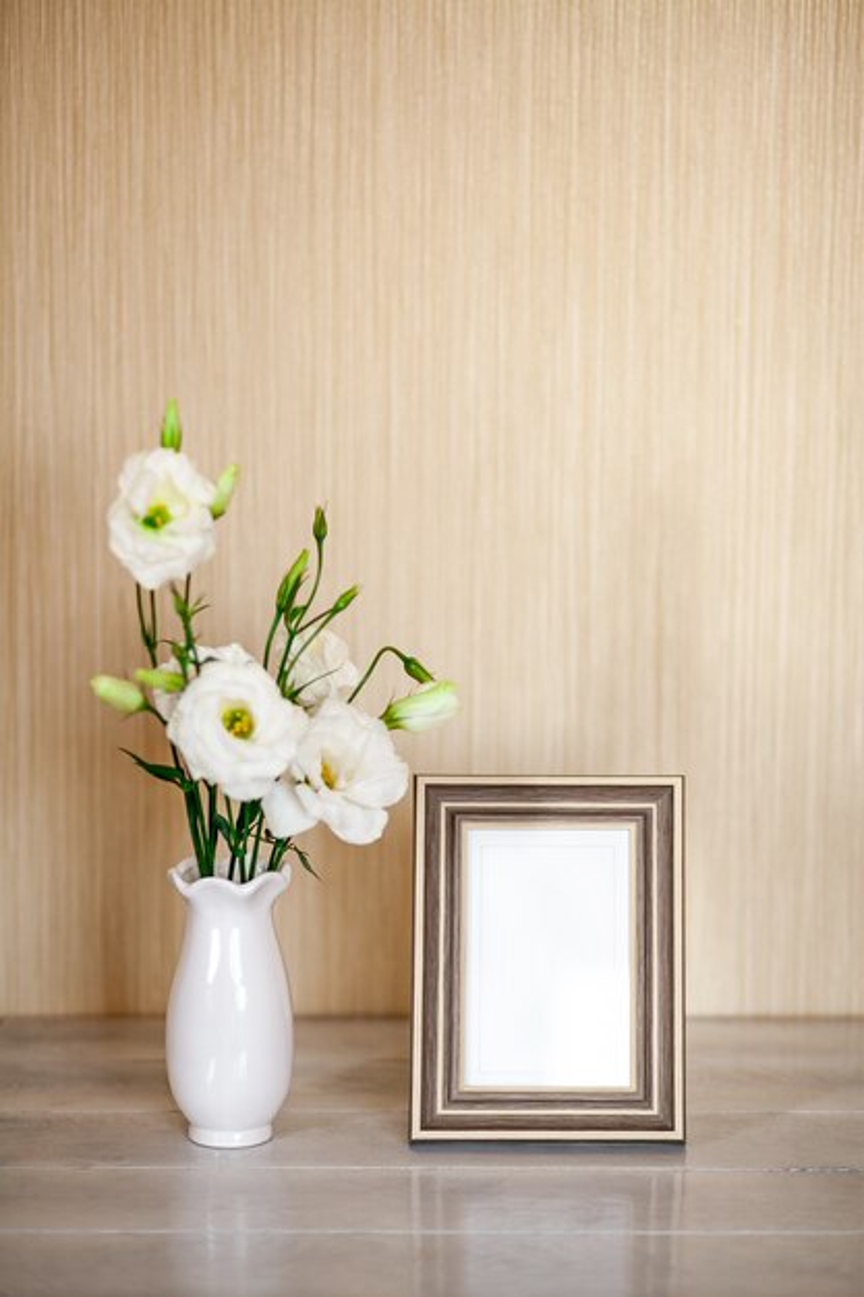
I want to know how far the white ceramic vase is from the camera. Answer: 1.2 m.
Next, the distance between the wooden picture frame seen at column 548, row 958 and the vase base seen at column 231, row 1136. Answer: 0.2 m.
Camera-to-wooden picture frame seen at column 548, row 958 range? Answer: 1.3 m.
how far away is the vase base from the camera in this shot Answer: 1.2 m.
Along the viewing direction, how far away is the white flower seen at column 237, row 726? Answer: 1.2 m.
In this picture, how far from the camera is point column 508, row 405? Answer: 1.5 m.
